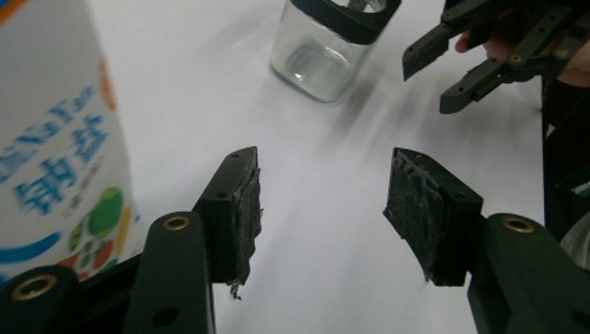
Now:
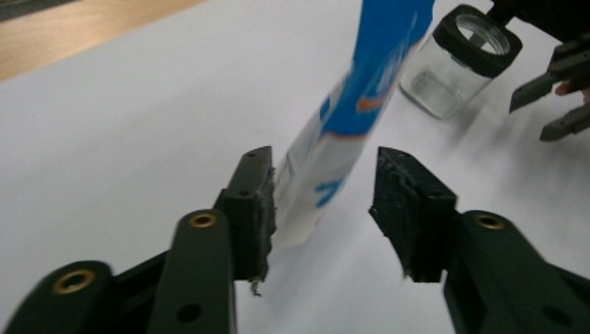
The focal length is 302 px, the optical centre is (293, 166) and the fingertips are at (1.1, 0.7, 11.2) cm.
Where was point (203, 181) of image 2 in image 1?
out of view
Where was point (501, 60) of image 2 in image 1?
[374, 20]
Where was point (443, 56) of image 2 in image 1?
[309, 23]
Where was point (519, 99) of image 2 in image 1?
[411, 62]
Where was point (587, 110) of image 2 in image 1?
[486, 69]
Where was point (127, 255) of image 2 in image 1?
out of view
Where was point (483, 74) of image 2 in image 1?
[356, 41]
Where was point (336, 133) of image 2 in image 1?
out of view
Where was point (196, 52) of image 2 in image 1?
out of view
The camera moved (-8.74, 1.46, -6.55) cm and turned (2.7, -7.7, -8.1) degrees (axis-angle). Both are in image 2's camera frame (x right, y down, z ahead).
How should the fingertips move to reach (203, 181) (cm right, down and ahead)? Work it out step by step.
In image 1: out of view, so can't triangulate
Depth by eye ≈ 22.0 cm
Right of the camera = (x - centre x) × depth / focal length = (203 - 293) × 22.0 / 302 = -6.6 cm
Down from the camera = (y - centre y) × depth / focal length = (181 - 166) × 22.0 / 302 = 1.1 cm
Offset = (right, down, depth) - fingertips = (-6.6, 1.1, 22.0) - (1.1, 0.7, 11.2) = (-7.7, 0.4, 10.8) cm
Would the fingertips close on that exact spot? no
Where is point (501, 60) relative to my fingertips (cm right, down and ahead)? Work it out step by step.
In image 1: (374, 20)
Lens distortion: small
Corrected for the turn = (374, 20) rotated by (-2.7, 7.7, 8.1) degrees = (437, 46)
Disparity in x = 437 - 501 = -64 px
Pixels from centre = 437 - 293 = 144 px
Depth = (focal length × move right - pixels from centre × move ahead) / disparity = (302 × (-8.74) - 144 × (-6.55)) / (-64) = (-2639.48 - (-943.2)) / (-64) = -1696.28 / (-64) = 26.5 cm
Right of the camera ≈ 18.4 cm
Down from the camera ≈ -9.4 cm
Offset = (right, down, depth) - fingertips = (18.4, -9.4, 26.5) - (1.1, 0.7, 11.2) = (17.3, -10.1, 15.3) cm
Would the fingertips close on that exact spot? no
